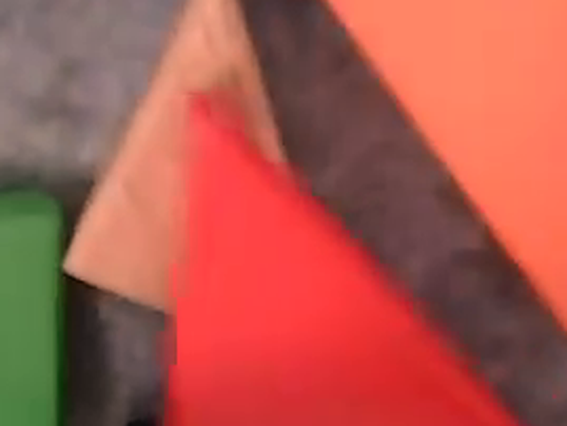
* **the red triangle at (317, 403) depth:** 4.1 inches.
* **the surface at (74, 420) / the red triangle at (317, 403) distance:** 1.2 inches.
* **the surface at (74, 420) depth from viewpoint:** 4.5 inches.
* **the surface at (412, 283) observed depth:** 4.3 inches.
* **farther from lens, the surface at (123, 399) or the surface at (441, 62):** The surface at (123, 399).
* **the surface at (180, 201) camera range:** 3.8 inches.
